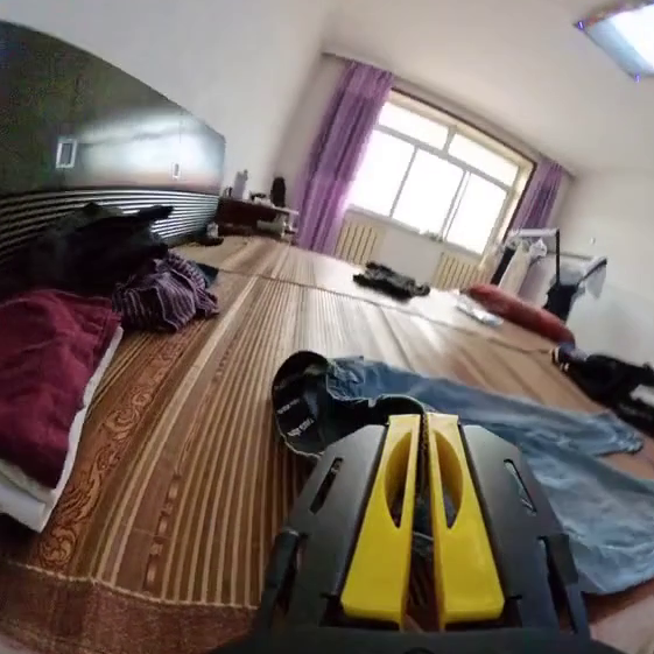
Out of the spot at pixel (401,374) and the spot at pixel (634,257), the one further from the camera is the spot at pixel (634,257).
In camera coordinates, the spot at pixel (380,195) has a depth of 455.8 centimeters.
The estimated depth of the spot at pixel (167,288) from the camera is 65.8 centimeters.
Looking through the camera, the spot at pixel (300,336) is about 77.8 centimeters away.
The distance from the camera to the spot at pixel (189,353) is 58.1 centimeters.
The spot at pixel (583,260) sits 313.7 centimeters from the camera.
